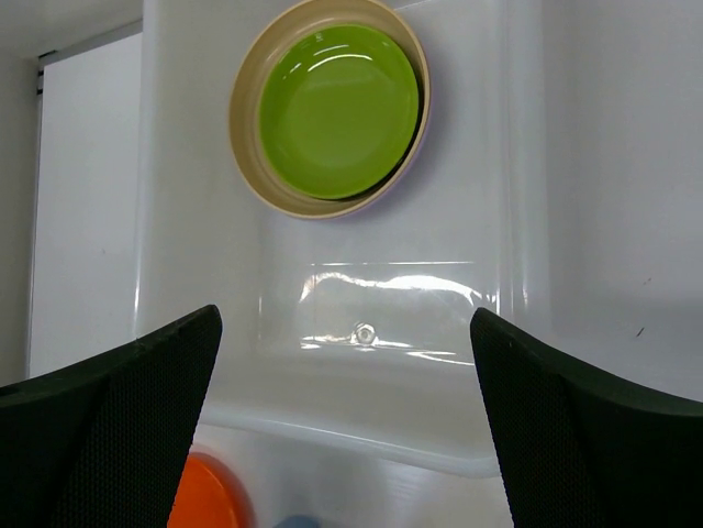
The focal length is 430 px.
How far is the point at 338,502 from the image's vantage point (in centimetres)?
39.6

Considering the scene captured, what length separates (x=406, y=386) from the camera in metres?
0.340

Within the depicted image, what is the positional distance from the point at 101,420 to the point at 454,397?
0.254m

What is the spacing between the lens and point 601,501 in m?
0.070

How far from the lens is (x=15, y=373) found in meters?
0.653

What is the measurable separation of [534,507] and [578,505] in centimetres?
2.0

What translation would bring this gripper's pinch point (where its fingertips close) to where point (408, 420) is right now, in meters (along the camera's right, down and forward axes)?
(0.034, 0.079, 0.114)

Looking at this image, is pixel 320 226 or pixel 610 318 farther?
pixel 320 226

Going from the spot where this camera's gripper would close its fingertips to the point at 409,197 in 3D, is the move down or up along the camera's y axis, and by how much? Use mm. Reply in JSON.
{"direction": "up", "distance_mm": 75}

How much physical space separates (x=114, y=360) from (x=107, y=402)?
14 millimetres

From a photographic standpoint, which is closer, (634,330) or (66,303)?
(634,330)

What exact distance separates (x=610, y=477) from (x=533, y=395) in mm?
29

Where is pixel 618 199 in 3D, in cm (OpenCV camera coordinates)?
(18.9, -4.5, 31.3)

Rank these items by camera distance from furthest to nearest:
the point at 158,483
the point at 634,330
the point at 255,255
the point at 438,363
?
the point at 255,255, the point at 438,363, the point at 634,330, the point at 158,483

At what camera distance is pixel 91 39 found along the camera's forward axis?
0.594 meters

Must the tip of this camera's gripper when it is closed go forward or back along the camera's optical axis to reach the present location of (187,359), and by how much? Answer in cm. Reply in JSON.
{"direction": "back", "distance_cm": 2.9}

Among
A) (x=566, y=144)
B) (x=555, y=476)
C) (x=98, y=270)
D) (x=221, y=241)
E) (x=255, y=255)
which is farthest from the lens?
(x=98, y=270)

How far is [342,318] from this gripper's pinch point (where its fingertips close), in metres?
0.255

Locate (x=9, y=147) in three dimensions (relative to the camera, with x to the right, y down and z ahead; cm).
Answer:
(-53.8, -17.2, 65.1)

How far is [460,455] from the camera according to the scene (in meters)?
0.229

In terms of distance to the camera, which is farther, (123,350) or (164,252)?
(164,252)

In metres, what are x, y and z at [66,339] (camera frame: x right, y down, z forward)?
(-0.401, 0.107, 0.580)

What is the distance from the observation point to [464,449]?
0.755 feet

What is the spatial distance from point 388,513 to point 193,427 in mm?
312

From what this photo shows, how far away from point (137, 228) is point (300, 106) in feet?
0.583

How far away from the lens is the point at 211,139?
1.305 ft

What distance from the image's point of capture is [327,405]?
293mm
